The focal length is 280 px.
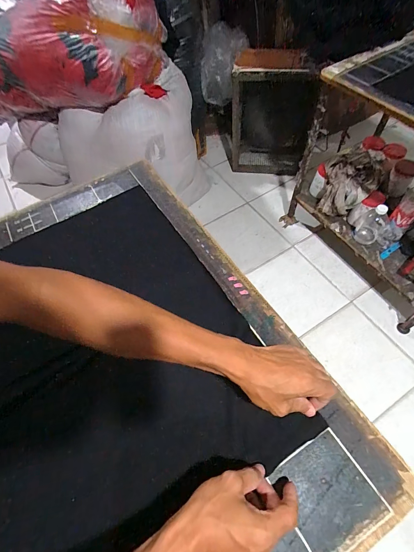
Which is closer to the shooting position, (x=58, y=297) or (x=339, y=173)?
(x=58, y=297)

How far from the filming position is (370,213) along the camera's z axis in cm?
123.9

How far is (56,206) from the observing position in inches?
25.65

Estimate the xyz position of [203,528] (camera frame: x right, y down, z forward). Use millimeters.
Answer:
(-3, 236, 258)

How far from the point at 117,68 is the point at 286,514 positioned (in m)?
1.398

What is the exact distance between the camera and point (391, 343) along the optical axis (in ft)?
4.030

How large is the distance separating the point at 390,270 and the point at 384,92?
0.643 meters

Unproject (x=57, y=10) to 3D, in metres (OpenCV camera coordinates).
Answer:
(-0.586, -1.035, 1.139)

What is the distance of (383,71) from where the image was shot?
943 mm

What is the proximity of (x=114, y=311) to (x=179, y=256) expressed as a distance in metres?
0.245

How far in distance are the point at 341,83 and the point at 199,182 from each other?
84.0cm

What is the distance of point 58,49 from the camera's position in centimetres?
114.5

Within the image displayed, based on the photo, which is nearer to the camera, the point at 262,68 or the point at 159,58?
the point at 159,58

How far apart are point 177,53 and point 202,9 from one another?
0.752ft

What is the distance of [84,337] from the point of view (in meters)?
0.307

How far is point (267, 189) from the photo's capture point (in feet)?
5.859

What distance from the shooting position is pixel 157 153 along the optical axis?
4.253ft

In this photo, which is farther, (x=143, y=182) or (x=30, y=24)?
(x=30, y=24)

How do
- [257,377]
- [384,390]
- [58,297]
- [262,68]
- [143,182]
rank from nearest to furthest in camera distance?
1. [58,297]
2. [257,377]
3. [143,182]
4. [384,390]
5. [262,68]

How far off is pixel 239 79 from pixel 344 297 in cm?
122.7

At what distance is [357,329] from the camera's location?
50.09 inches

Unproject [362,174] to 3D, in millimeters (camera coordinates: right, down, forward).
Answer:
(698, -453, 1283)

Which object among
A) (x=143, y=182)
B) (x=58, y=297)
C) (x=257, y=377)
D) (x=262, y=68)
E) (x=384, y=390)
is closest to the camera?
(x=58, y=297)
